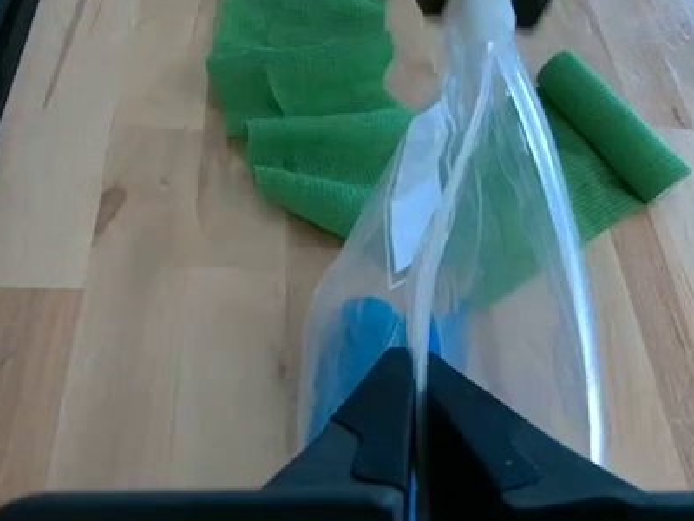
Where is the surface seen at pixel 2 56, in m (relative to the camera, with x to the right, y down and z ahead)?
(-0.178, -0.105, 0.295)

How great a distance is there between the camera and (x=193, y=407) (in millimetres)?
223

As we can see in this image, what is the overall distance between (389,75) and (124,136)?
15.4 cm

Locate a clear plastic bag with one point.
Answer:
(491,223)

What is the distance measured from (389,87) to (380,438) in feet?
0.95

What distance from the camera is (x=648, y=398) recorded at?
25.5cm

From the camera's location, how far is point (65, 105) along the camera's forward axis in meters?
0.29

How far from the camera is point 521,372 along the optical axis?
0.25 m

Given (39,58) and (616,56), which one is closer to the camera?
(39,58)

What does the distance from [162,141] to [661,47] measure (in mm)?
347

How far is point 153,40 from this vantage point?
318 mm

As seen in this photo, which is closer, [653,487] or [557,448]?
[557,448]

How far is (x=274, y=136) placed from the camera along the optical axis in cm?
27.5

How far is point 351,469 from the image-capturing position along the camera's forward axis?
0.202ft

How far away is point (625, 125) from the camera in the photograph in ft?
1.02

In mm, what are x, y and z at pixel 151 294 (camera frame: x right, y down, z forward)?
(-84, 15, 244)

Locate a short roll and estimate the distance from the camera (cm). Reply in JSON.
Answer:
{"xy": [613, 125], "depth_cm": 31.2}

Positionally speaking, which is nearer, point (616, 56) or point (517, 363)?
point (517, 363)

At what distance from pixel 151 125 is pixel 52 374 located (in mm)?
133
